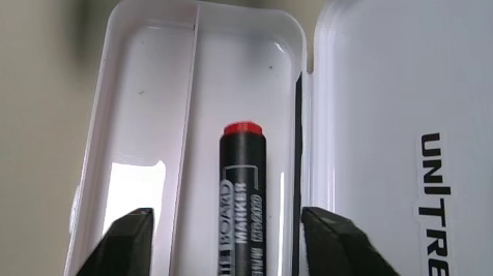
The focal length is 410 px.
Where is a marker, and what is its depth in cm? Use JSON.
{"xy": [241, 218], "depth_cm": 14.8}
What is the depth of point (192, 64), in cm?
18.2
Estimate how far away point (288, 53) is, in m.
0.18
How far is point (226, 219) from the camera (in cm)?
15.1
